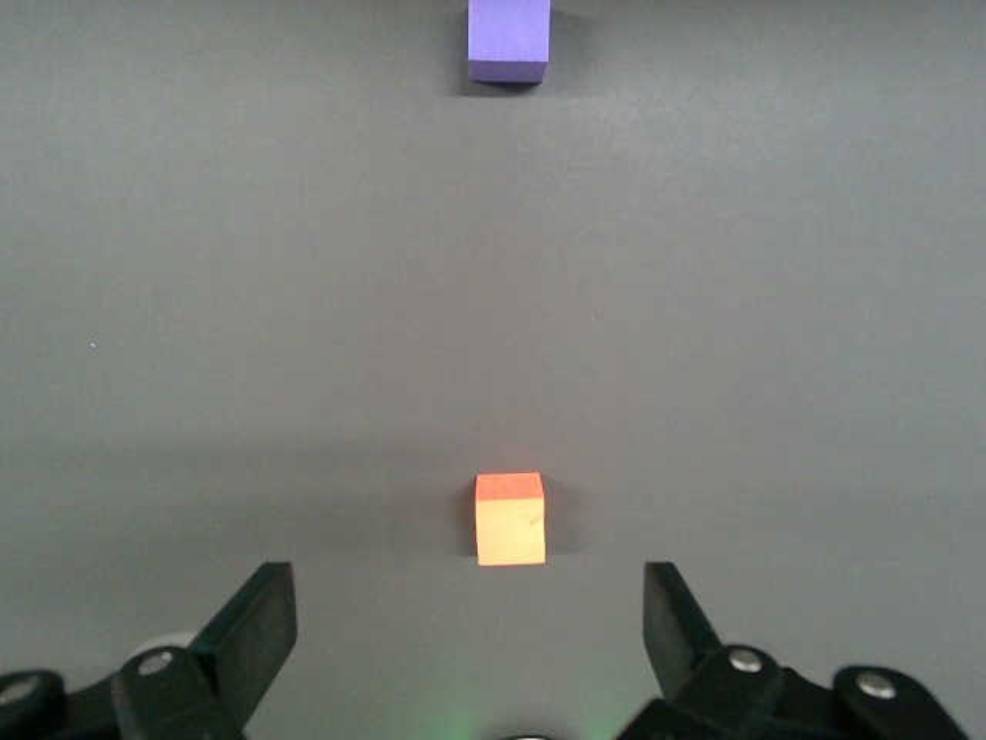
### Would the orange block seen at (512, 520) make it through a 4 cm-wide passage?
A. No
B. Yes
A. No

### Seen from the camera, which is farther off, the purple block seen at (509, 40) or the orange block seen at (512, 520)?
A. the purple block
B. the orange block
B. the orange block

